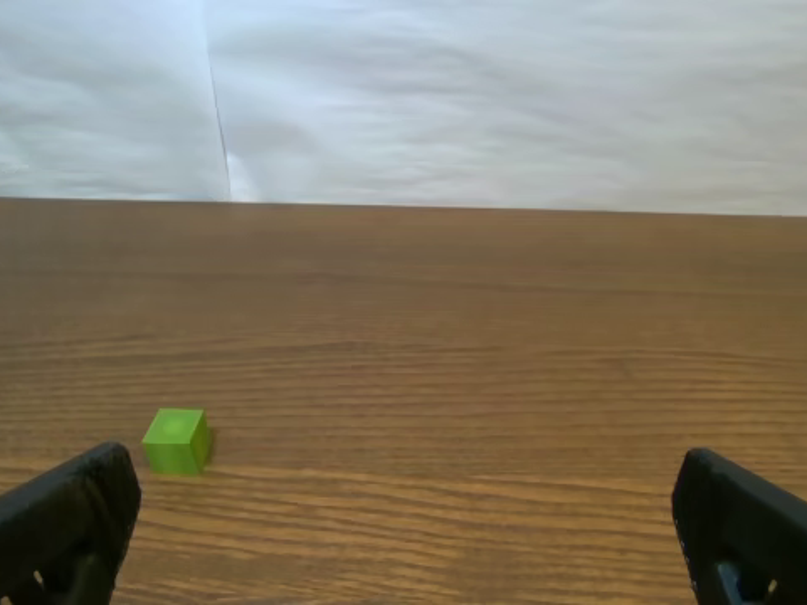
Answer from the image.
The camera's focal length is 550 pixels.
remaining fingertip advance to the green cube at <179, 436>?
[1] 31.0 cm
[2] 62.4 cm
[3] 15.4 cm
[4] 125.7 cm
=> [3] 15.4 cm
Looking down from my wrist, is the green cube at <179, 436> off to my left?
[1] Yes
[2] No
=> [1] Yes
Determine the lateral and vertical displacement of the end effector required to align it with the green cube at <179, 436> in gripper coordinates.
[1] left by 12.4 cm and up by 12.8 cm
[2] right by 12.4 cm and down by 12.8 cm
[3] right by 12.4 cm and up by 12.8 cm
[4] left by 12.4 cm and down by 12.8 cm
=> [4] left by 12.4 cm and down by 12.8 cm
